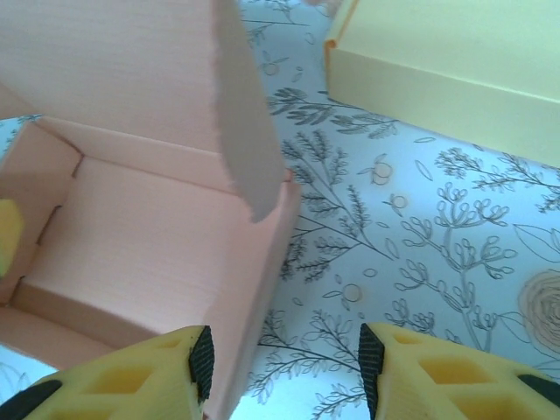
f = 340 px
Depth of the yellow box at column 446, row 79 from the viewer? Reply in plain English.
About 15.7 cm.

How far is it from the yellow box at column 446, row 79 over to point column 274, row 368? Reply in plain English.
Somewhere around 16.0 cm.

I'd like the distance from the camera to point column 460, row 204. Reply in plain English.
17.8 cm from the camera.

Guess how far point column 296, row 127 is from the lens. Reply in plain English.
Maybe 20.6 cm.

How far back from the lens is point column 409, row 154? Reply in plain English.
It's 19.1 cm away.

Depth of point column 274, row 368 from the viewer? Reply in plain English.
Roughly 16.7 cm from the viewpoint.

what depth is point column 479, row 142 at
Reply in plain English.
About 18.3 cm.

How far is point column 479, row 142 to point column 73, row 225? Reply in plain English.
Around 23.5 cm, point to point.

